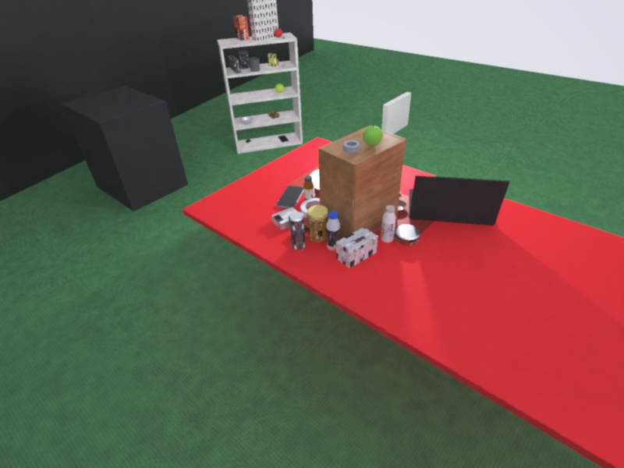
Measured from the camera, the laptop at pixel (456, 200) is 1.40 m away.
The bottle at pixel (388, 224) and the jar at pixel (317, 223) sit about 0.24 m from each other.
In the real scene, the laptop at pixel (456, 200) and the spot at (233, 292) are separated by 1.24 m, point to point.
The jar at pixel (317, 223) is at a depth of 1.36 m.
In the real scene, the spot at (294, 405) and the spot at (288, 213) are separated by 0.77 m, point to point.
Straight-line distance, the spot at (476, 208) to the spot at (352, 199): 0.47 m.
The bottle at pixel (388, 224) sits 1.35 m from the camera.
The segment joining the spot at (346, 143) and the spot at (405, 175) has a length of 0.58 m.
